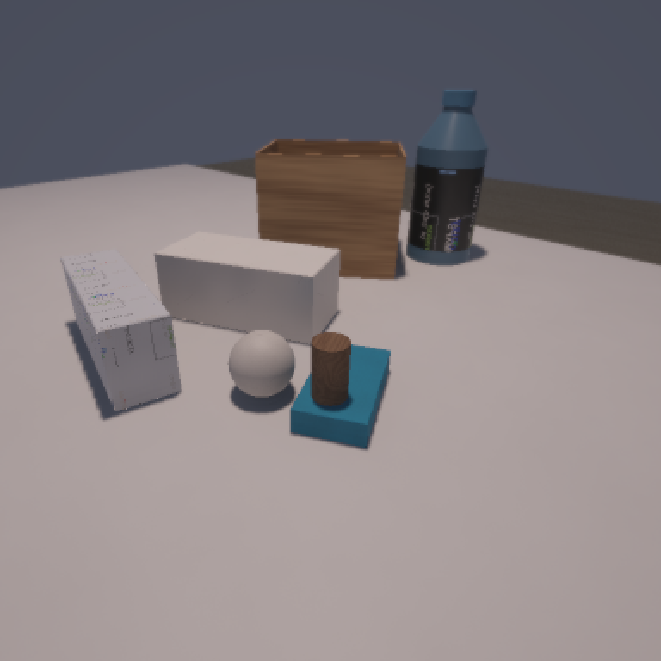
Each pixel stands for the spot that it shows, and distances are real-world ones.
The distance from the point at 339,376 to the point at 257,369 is 1.9 in.
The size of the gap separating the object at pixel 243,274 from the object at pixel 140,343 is 0.9 in.
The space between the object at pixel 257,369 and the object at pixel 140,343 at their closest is 1.2 in.
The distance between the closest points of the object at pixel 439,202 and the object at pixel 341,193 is 0.6 in.
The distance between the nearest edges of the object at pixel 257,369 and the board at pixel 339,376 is 0.3 in.
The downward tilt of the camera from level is 28 degrees.
